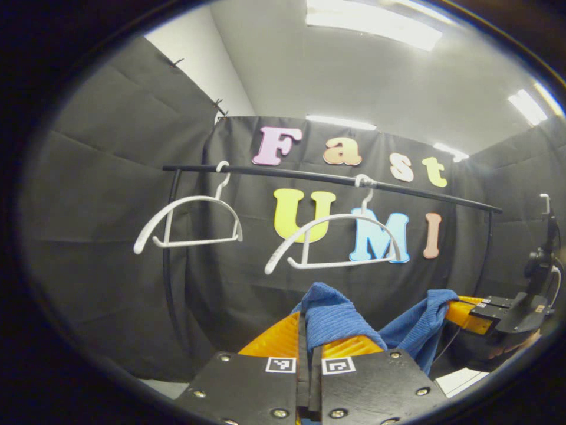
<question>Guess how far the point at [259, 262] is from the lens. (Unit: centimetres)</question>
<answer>~92.2 centimetres</answer>
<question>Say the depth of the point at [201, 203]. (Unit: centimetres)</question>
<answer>~104.2 centimetres</answer>
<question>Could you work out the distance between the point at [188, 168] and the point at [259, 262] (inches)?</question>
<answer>~25.8 inches</answer>
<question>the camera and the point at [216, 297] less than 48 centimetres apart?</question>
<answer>Nope</answer>
